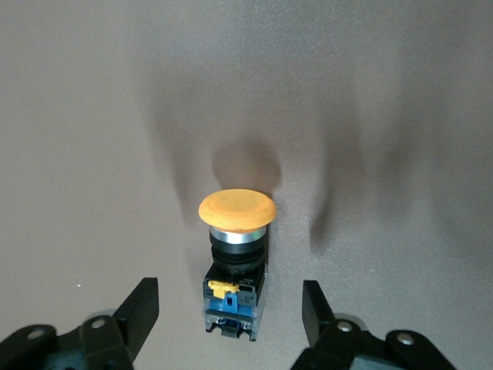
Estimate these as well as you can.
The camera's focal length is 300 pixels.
[request] Is the button seen at (233, 258) positioned less than 20mm from the arm's fingertips? Reply YES or NO.
[reply] NO.
